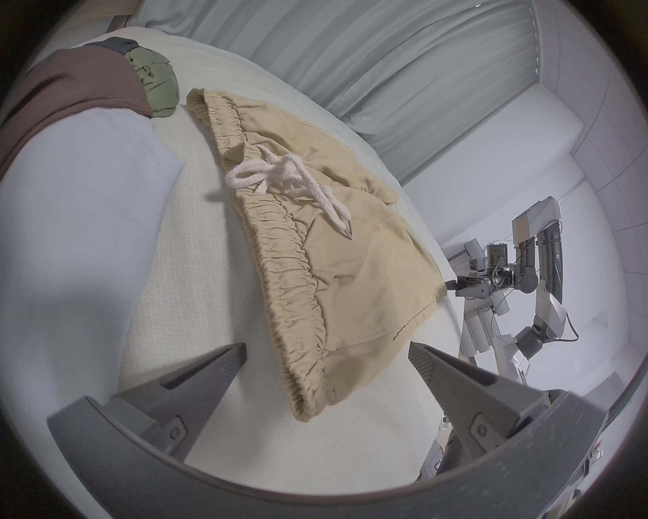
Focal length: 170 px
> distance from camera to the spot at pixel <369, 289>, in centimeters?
13.3
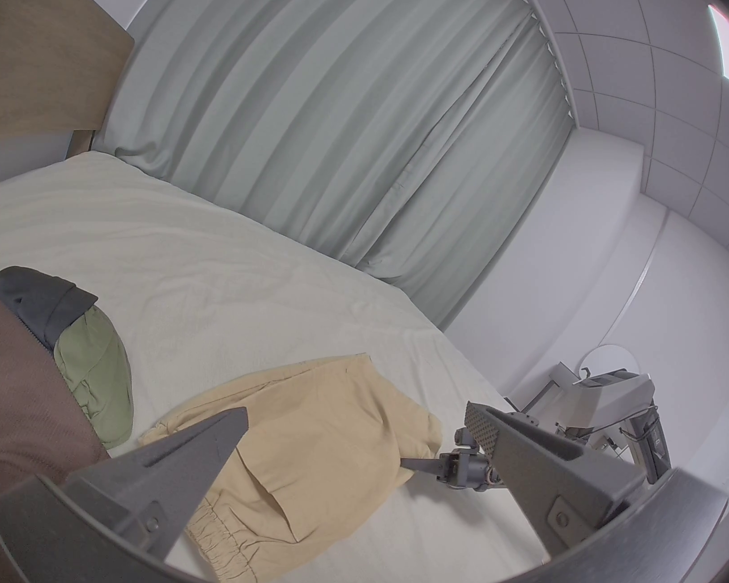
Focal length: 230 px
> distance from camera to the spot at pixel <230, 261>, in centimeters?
55.0
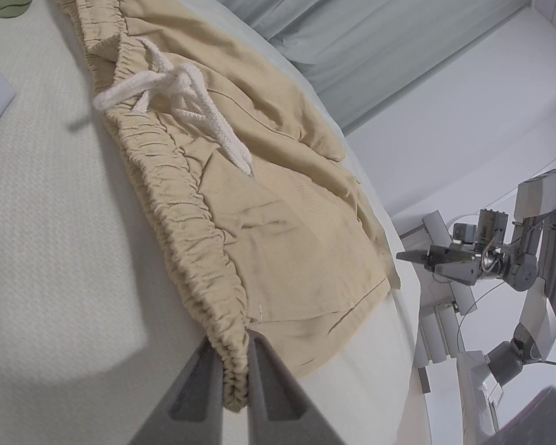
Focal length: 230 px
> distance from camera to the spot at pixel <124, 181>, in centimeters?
8.9
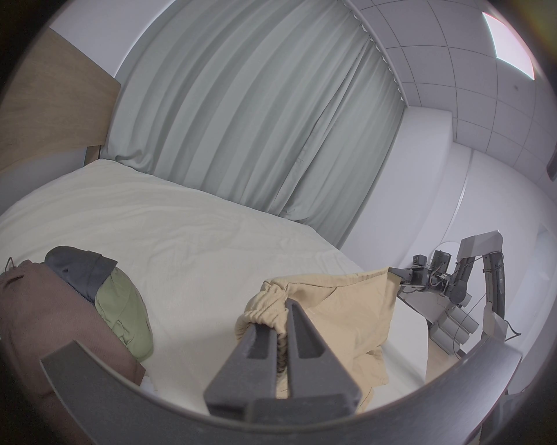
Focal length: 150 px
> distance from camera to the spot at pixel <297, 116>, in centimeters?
108.0
